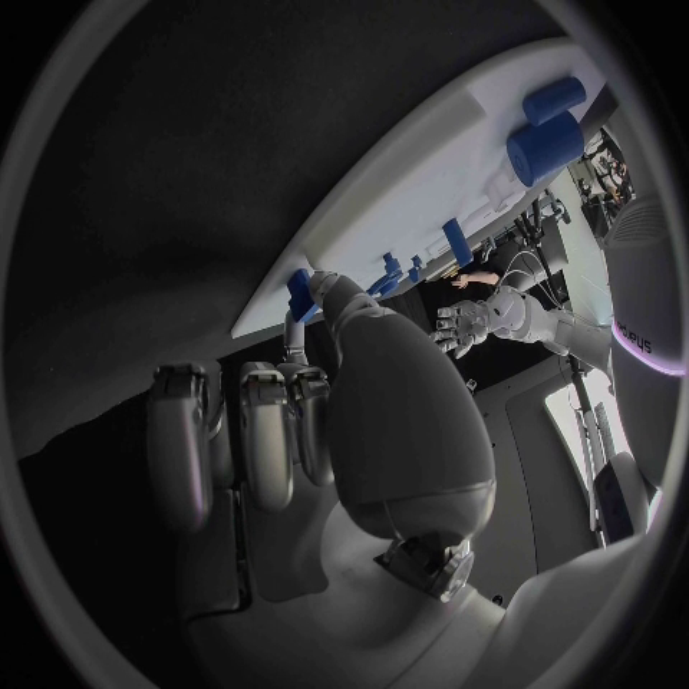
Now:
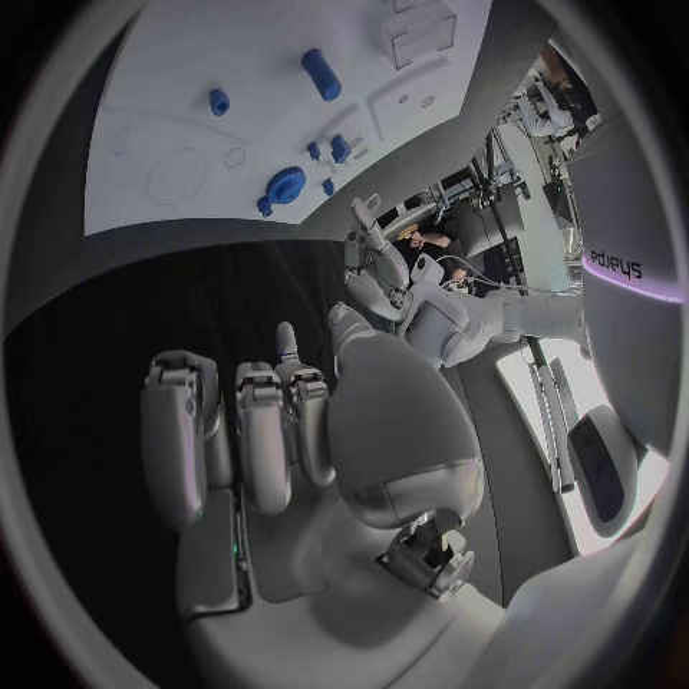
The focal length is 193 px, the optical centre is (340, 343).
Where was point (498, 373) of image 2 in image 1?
[547, 414]
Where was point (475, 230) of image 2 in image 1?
[521, 270]
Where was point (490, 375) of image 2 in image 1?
[538, 414]
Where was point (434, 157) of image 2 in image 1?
[492, 226]
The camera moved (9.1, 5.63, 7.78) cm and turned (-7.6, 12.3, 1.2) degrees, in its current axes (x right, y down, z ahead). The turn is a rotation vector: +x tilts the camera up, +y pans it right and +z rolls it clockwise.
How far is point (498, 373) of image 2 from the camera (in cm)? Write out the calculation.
Match in image 1: (547, 414)
Lens distortion: too large to triangulate
Depth by eye ≈ 162.4 cm
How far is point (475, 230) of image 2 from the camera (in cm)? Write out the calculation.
Match in image 1: (521, 270)
Lens distortion: too large to triangulate
Depth by eye ≈ 120.8 cm
